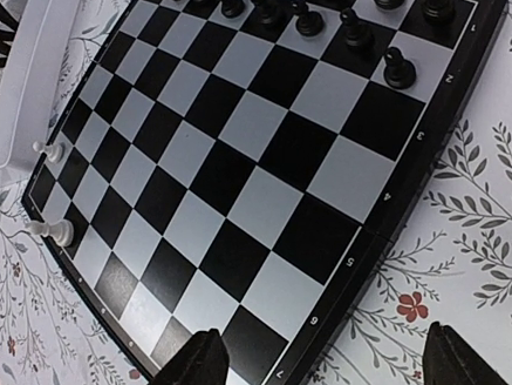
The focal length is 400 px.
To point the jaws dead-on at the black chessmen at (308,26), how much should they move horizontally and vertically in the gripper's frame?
0 inches to the left; 2 inches up

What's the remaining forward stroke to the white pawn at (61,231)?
5 inches

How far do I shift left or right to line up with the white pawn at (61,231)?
7 inches to the left

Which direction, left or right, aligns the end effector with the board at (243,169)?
left

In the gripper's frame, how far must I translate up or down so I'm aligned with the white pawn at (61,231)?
3 inches down

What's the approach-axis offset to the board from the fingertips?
5 inches

